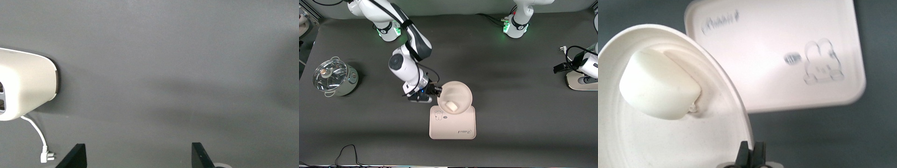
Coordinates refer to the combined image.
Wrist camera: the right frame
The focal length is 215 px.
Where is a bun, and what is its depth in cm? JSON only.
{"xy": [658, 90], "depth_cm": 16.7}
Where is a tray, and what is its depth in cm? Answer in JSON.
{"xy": [772, 52], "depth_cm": 35.9}
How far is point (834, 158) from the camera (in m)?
0.332
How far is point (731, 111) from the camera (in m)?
0.176
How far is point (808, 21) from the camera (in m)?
0.332
